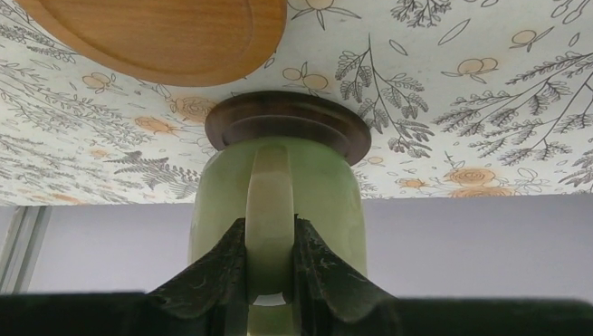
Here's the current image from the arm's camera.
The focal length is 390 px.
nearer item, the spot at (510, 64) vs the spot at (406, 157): the spot at (510, 64)
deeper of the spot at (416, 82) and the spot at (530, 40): the spot at (416, 82)
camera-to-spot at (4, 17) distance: 14 centimeters
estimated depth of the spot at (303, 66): 16 centimeters
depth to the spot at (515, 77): 15 centimeters
